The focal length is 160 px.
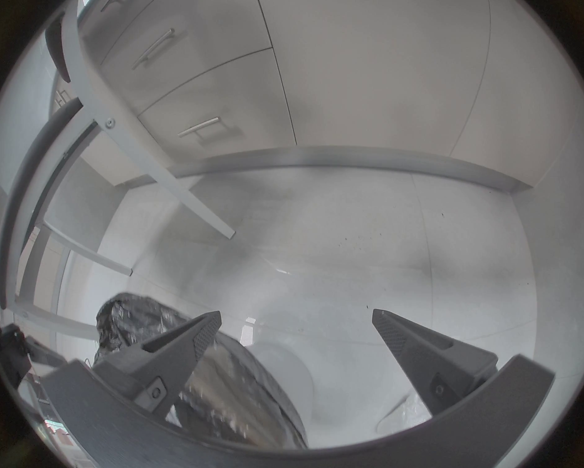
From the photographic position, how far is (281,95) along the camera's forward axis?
251 mm

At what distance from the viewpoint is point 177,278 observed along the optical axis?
40.0 cm

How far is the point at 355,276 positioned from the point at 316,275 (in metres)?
0.08

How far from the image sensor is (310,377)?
245 mm

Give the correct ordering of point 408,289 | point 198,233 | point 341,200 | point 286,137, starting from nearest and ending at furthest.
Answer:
point 408,289 < point 286,137 < point 341,200 < point 198,233

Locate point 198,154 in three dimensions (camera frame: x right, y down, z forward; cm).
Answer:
(-29.5, -24.9, 42.7)

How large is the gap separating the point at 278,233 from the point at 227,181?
0.30 metres

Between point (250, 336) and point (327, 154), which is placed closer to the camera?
point (250, 336)

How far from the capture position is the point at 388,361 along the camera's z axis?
8.91 inches

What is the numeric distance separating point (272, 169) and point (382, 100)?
14.77 inches

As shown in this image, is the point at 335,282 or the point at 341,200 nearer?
the point at 335,282

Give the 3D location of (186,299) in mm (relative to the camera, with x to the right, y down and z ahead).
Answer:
(-281, 175, 363)

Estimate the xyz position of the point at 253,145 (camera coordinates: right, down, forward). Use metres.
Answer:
(-0.100, -0.230, 0.380)

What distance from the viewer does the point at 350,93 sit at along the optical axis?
0.22 m

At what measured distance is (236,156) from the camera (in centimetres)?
49.6

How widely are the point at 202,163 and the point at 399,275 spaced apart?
0.72 m

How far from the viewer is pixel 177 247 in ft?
1.48

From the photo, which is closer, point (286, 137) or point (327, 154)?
point (286, 137)

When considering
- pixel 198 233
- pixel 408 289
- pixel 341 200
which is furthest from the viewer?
pixel 198 233

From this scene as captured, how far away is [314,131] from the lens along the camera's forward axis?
0.32 m

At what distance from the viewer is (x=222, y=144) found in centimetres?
38.5

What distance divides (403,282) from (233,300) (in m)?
0.38

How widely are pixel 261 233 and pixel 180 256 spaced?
0.28 metres
